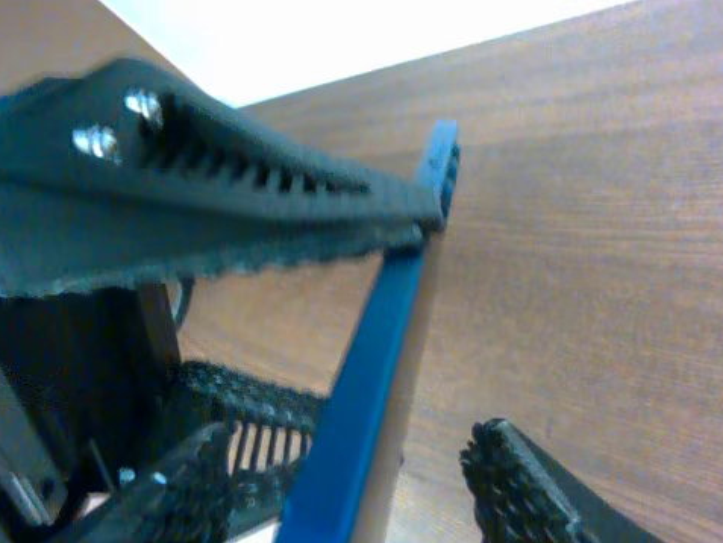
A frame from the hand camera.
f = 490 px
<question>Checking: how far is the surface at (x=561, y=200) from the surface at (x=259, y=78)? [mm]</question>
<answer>581</answer>
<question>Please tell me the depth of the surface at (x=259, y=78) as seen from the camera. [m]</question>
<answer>0.774</answer>
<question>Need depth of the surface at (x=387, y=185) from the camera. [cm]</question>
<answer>10.4</answer>
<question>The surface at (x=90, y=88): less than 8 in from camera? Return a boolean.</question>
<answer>true</answer>
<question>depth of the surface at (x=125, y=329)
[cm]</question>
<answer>14.0</answer>
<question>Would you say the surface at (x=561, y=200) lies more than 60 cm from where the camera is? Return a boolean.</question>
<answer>false</answer>
